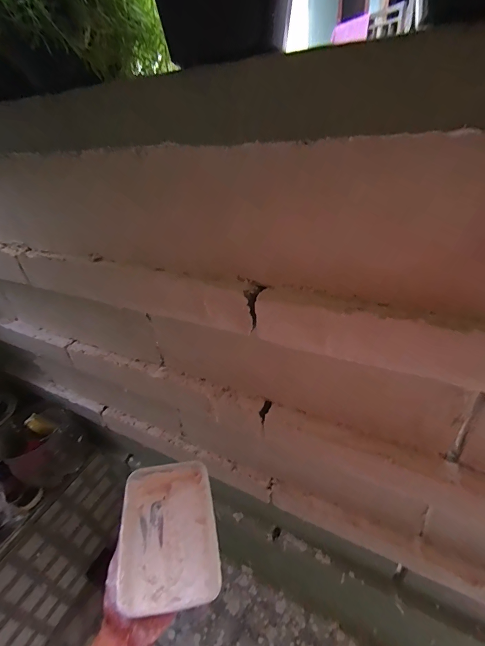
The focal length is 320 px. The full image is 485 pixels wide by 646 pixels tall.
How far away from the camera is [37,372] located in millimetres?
1132

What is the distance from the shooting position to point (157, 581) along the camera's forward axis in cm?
38.3

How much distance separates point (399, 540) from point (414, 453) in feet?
0.99

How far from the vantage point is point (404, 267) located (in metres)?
0.43

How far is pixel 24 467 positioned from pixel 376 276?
1.20 meters

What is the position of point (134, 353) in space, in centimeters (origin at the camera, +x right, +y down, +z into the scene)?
(-27.4, 7.7, 80.8)

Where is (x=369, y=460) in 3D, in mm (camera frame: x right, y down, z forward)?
(225, 245, 566)

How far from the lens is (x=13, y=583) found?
1006mm

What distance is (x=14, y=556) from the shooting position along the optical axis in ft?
3.28

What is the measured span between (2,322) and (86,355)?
1.321ft

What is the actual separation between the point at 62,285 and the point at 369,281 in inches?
27.59

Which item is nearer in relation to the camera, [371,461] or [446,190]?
[446,190]

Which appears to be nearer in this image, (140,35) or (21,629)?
(140,35)

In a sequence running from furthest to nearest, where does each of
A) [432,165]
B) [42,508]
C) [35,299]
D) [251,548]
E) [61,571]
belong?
1. [251,548]
2. [61,571]
3. [42,508]
4. [35,299]
5. [432,165]

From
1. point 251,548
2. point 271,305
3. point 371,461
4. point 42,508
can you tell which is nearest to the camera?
point 271,305

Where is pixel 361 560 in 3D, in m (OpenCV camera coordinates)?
(0.327, 0.652, 0.873)

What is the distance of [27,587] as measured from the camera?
105.4 cm

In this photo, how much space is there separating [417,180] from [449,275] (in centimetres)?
12.6

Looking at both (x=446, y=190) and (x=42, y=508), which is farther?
(x=42, y=508)

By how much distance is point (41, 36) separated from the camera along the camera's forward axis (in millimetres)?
367

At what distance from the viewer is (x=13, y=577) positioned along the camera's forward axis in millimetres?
1006

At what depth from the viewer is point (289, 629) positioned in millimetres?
1180

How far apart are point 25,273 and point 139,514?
2.094 ft
